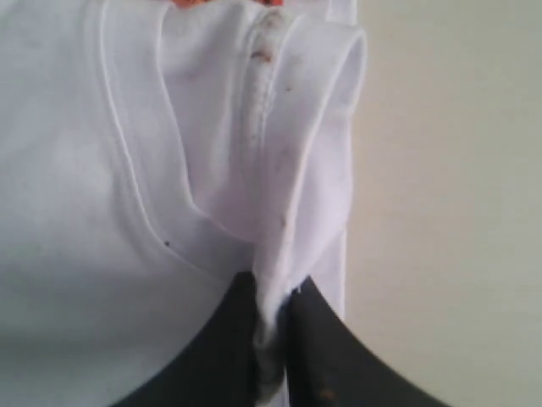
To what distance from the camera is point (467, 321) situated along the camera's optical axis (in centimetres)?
17.2

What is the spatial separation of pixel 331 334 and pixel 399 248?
97 millimetres

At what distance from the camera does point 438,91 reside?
6.80 inches

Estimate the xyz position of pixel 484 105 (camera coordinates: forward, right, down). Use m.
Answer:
(0.171, 0.087, -0.032)

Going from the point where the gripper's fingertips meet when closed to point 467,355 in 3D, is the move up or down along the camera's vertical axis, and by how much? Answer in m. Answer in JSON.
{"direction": "down", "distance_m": 0.036}

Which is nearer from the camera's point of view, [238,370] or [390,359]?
[238,370]

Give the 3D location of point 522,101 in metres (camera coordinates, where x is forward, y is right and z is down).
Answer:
(0.169, 0.102, -0.034)

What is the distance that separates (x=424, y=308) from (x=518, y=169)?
0.07m

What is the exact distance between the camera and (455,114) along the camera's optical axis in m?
0.17

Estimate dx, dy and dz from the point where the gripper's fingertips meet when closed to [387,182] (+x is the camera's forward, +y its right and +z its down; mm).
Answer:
(52, 47, -35)

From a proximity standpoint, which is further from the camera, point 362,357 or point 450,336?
point 450,336

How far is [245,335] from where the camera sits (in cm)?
8.2

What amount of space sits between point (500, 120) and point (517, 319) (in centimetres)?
8.1

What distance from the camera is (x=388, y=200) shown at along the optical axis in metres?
0.17

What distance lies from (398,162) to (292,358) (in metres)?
0.12

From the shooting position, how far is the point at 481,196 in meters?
0.17

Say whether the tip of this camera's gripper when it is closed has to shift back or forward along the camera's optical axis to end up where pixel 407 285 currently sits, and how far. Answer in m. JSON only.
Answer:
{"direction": "forward", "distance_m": 0.052}

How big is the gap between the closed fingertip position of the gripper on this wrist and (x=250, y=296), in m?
0.03

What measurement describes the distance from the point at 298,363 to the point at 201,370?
0.02 m

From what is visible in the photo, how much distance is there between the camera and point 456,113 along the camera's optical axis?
0.564ft

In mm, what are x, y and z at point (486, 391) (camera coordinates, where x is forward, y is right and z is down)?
(171, 88, 84)

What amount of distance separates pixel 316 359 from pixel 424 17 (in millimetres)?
150

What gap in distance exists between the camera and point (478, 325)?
172 mm

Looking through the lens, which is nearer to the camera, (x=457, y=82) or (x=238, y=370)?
(x=238, y=370)

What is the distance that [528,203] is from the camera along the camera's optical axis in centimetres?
17.0
